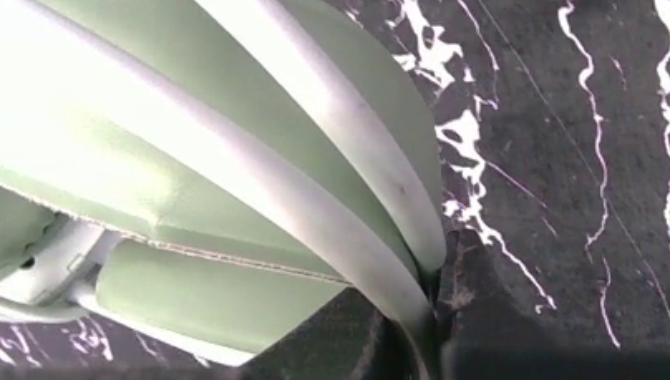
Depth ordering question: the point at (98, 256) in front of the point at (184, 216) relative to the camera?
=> No
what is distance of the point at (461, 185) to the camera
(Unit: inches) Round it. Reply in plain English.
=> The point at (461, 185) has a depth from the camera of 12 in.
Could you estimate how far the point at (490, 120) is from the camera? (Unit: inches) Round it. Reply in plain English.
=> From the look of it, the point at (490, 120) is 11 in from the camera.
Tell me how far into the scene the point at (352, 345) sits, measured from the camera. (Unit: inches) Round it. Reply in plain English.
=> The camera is separated from the point at (352, 345) by 3 in.
